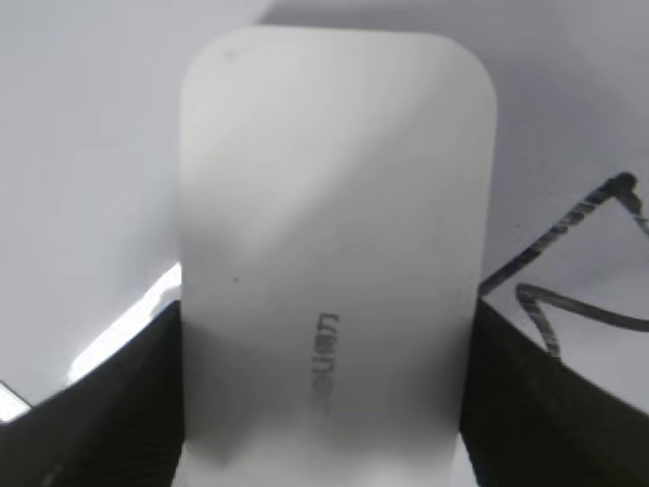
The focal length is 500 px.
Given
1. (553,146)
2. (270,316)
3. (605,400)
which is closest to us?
(605,400)

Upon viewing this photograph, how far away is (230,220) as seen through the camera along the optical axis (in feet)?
0.309

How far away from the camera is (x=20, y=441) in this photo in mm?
65

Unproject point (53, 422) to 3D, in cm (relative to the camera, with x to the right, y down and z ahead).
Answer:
(-3.8, 2.7, 7.0)

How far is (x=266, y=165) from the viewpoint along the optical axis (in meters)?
0.093

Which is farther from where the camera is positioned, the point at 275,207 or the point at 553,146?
the point at 553,146

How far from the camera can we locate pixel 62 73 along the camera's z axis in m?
0.141

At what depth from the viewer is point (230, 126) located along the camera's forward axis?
9.2cm

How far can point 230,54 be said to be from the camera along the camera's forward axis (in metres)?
0.092

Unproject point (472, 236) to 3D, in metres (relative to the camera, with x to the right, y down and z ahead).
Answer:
(0.028, 0.002, 0.096)

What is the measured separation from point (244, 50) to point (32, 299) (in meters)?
0.116

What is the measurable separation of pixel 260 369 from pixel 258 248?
0.025m

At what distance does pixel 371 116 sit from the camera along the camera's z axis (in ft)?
0.303

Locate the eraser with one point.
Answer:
(330, 254)

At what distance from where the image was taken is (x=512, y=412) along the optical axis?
85 millimetres

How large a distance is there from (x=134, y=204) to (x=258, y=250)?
0.228 feet

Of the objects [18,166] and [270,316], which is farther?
[18,166]

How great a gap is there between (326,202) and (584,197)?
8.4cm
